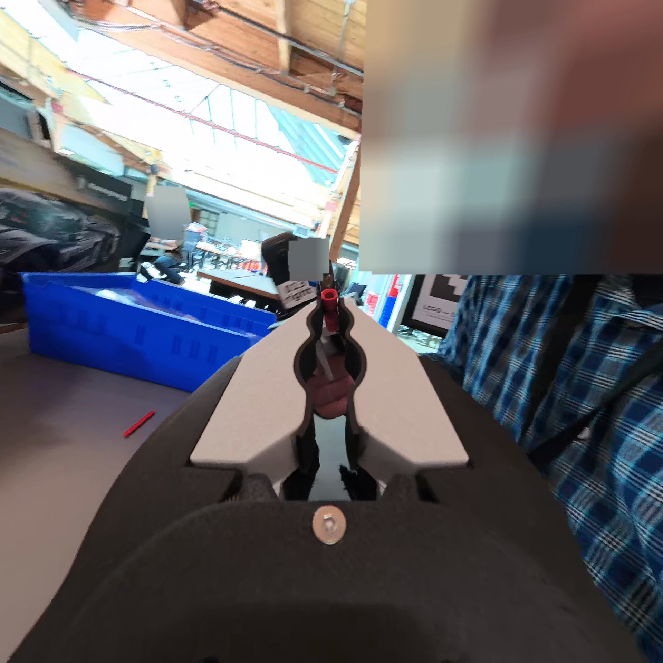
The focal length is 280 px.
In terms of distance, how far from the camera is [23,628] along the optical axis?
13.5cm

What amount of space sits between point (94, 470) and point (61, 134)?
24.398 feet

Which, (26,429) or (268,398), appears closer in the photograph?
(268,398)

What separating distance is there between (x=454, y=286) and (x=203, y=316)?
58.1cm

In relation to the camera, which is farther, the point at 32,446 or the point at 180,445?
the point at 32,446

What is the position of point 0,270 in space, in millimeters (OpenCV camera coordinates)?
(-457, -84, 384)

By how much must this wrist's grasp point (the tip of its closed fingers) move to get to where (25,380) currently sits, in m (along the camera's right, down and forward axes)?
(-0.336, 0.069, 0.154)

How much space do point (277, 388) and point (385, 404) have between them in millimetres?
31

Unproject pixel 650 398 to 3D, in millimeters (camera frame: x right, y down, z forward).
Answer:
(191, 40, 166)

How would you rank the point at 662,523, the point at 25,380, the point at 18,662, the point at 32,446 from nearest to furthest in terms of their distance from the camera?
the point at 18,662
the point at 662,523
the point at 32,446
the point at 25,380

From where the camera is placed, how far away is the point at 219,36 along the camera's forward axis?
3.376m

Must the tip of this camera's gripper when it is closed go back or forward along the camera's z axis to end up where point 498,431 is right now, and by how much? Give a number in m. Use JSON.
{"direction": "back", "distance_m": 0.082}

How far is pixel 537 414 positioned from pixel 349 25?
422.9 centimetres

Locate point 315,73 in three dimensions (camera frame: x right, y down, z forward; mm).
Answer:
(-211, -3319, 3572)

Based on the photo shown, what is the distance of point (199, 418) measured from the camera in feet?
0.240

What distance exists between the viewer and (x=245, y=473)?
0.062 m

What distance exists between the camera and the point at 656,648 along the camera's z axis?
151 mm

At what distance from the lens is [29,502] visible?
190mm

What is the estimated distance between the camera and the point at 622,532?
170 mm

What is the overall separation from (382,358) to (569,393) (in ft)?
0.672

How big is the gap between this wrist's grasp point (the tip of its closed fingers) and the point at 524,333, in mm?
223

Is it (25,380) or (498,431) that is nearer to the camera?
(498,431)

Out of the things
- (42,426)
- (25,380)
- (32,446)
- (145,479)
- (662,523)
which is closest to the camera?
(145,479)

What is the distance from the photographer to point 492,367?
298mm

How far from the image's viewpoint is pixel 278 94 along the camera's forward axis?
3585mm

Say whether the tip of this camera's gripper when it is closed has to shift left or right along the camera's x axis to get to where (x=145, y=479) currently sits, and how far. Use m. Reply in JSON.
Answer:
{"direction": "left", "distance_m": 0.040}

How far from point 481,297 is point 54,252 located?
636 mm
